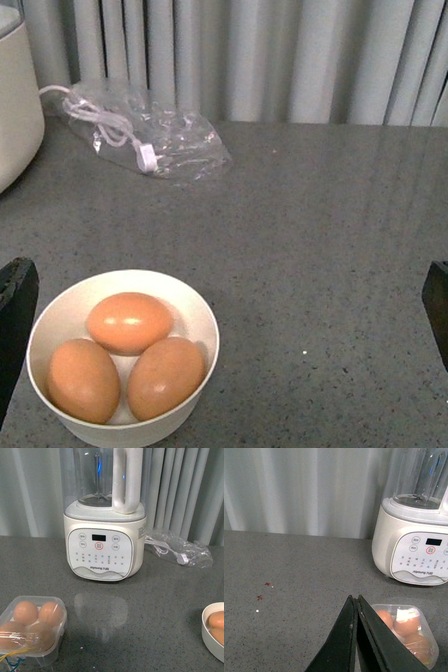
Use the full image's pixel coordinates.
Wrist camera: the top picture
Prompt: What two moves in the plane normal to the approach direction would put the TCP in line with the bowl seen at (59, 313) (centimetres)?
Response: 9.3 to the left and 17.6 down

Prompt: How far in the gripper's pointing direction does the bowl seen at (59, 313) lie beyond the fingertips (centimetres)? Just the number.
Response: 15.2

